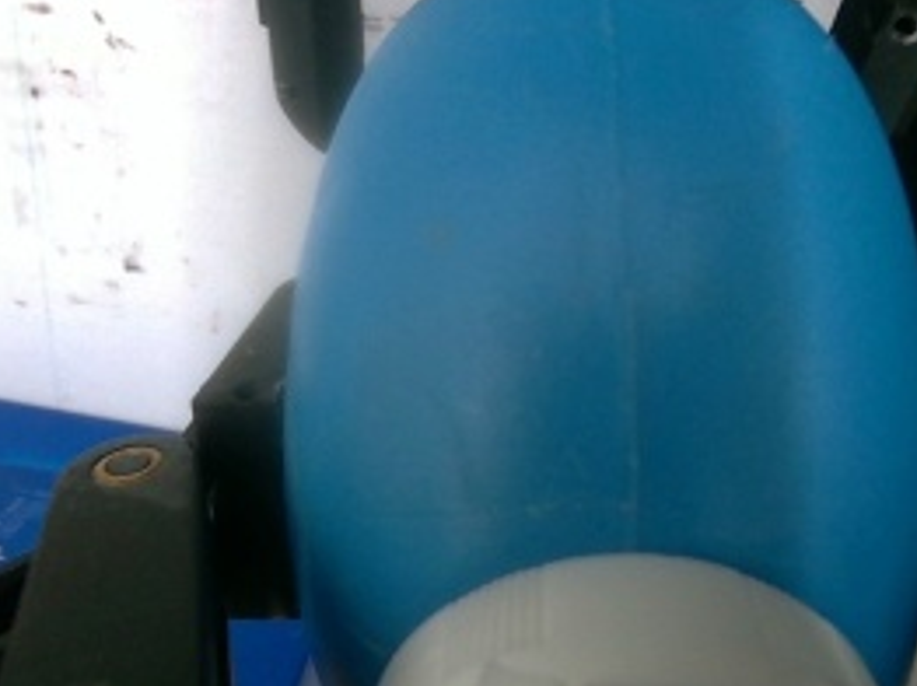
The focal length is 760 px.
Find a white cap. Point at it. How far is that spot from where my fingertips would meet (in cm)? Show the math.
Where the fingertips would meet: at (548, 348), depth ≈ 11.4 cm
White cap: at (614, 635), depth ≈ 5.3 cm
Ahead = object depth − fingertip depth = 5.3 − 11.4 = -6.1 cm
Right of the fingertips ≈ 0.0 cm
Down from the fingertips ≈ 1.6 cm
Straight-line distance = √(ahead² + right² + down²) = √((-6.1)² + 0.0² + 1.6²) = 6.3 cm
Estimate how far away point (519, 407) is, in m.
0.06
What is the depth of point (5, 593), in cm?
7.2
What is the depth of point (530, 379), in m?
0.06
